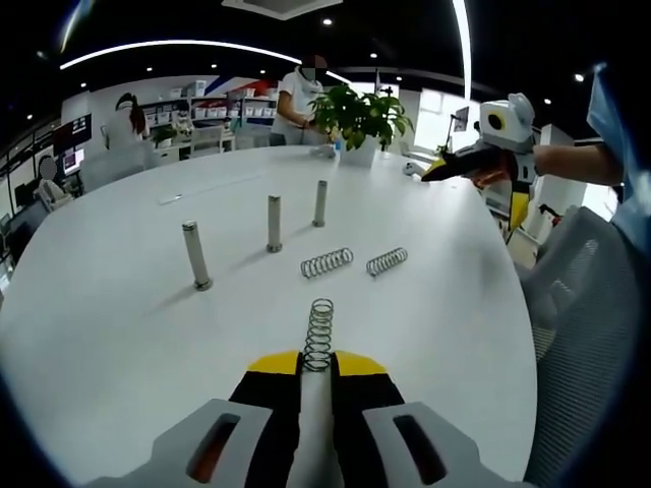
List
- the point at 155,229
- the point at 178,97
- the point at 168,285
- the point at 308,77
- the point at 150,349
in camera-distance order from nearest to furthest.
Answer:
the point at 150,349
the point at 168,285
the point at 155,229
the point at 308,77
the point at 178,97

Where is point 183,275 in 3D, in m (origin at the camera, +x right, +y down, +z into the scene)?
(-0.128, 0.021, 0.171)

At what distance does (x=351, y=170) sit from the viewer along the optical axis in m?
0.675

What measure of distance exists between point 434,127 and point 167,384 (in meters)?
5.973

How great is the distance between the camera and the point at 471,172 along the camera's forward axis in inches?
9.54

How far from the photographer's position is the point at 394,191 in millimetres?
492

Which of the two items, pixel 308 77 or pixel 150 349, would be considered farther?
pixel 308 77

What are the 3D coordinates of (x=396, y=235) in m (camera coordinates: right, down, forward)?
(0.104, -0.024, 0.280)

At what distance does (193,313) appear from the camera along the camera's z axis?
0.450ft

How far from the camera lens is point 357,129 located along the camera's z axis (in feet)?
2.186

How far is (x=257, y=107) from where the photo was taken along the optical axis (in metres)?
4.601

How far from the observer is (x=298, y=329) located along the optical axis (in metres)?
0.140

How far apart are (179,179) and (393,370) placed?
63.1 cm

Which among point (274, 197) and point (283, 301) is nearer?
point (283, 301)

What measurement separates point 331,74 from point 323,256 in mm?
6557

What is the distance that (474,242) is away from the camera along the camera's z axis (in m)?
0.297

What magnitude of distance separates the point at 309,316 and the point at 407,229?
0.723 feet

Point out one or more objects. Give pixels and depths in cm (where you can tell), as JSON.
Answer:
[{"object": "grey chair", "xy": [579, 295]}, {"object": "spring", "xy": [321, 330], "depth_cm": 14.0}, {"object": "potted plant", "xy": [366, 118], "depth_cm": 64.1}]
